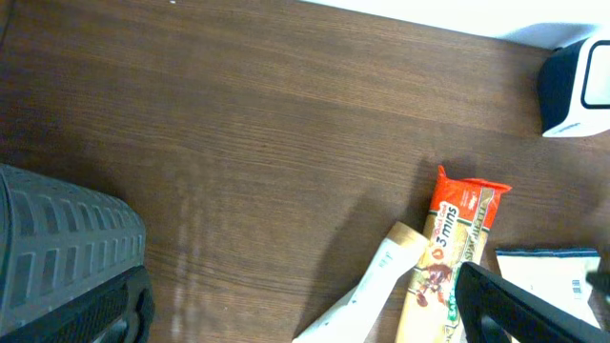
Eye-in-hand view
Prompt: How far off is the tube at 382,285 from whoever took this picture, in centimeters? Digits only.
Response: 38.9

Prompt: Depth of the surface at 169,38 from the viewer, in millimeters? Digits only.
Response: 439

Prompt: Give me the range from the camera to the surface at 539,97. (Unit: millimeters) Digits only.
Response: 472

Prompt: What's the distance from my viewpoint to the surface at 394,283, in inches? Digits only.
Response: 15.5

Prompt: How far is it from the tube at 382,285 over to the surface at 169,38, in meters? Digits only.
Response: 0.446

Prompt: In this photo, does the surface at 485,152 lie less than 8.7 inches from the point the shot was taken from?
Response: no

